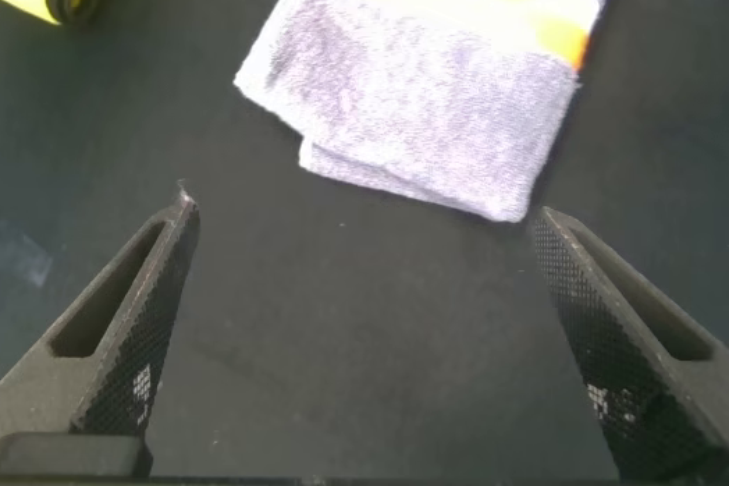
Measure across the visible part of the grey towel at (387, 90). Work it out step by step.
Physical span ≈ 17.0 cm
Edges: (250, 52), (554, 137)
Apparent span = sqrt((554 - 250)^2 + (137 - 52)^2) = 316 px
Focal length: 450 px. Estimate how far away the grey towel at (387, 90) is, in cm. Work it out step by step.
Distance = focal length * physical span / apparent span = 450 * 17.0 / 316 = 24.2 cm
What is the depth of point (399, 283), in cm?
29.6
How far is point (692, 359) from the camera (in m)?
0.08
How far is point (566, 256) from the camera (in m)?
0.10
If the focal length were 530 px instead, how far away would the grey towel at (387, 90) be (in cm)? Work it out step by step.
Distance = focal length * physical span / apparent span = 530 * 17.0 / 316 = 28.5 cm
